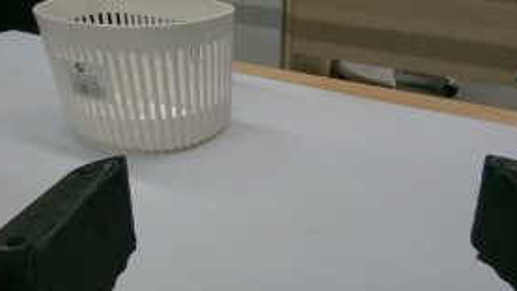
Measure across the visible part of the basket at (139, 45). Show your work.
Real size: about 14.1 cm
Edge pixels: (55, 76), (232, 17)
Size in the image = sqrt((232 - 55)^2 + (76 - 17)^2) = 187 px
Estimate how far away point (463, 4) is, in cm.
124.0
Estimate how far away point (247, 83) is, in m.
0.459
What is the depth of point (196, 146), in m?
0.330
